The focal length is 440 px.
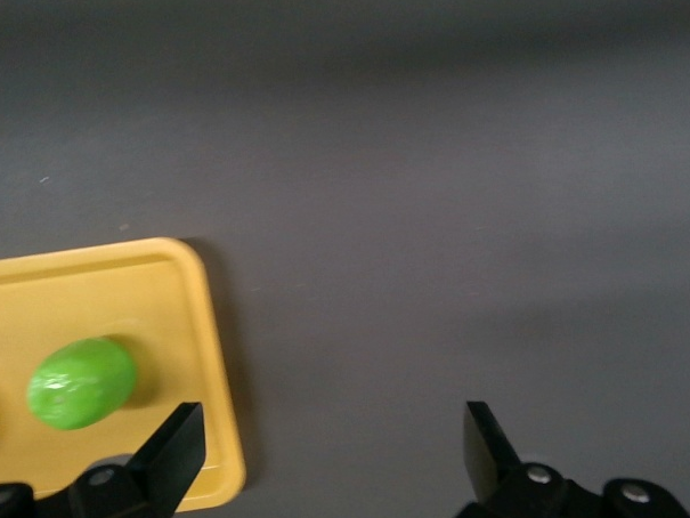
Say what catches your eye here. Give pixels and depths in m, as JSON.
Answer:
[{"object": "apple", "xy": [82, 382], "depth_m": 0.355}, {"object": "tray", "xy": [203, 328], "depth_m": 0.398}]

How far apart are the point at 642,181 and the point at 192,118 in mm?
423

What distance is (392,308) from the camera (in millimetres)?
424

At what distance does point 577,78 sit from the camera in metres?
0.397

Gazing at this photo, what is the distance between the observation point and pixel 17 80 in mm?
392

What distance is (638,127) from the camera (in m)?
0.403

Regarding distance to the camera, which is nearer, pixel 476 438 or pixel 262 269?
pixel 476 438

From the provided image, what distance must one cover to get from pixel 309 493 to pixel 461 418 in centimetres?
17.4

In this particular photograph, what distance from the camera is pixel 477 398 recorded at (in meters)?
0.439

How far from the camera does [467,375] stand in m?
0.435

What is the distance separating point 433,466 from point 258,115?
1.262 ft

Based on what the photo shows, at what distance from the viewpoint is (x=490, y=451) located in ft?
0.378

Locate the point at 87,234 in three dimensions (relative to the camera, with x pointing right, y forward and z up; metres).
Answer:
(-0.239, 0.411, 0.023)

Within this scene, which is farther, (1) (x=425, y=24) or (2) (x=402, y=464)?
(2) (x=402, y=464)

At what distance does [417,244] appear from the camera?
0.416 m

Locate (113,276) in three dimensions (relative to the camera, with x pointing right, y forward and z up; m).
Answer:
(-0.217, 0.415, -0.017)

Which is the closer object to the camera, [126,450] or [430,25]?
[430,25]

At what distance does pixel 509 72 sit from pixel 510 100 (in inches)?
0.99
